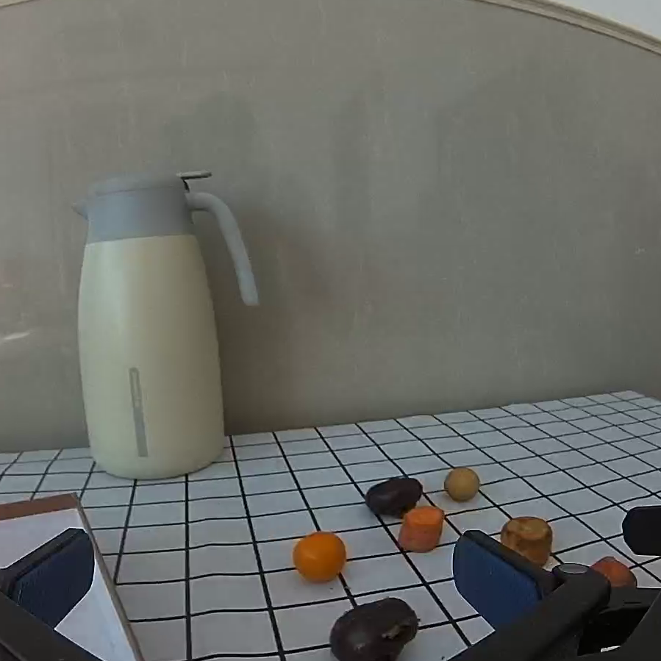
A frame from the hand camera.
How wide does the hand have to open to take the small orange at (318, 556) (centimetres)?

3.2

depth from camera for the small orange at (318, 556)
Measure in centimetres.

31.5

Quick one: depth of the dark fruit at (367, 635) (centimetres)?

23.4

